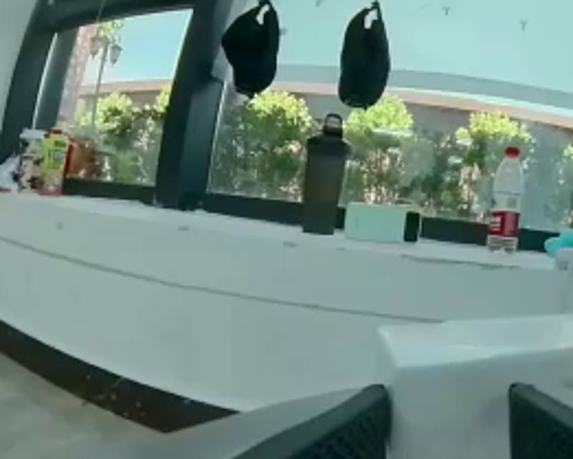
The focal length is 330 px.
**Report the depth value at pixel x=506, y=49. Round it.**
Its depth is about 25 inches.

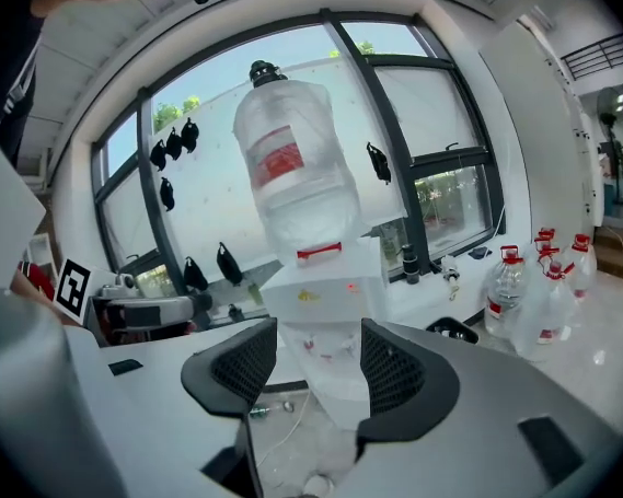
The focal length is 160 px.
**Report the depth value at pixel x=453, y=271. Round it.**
Its depth is about 30 inches.

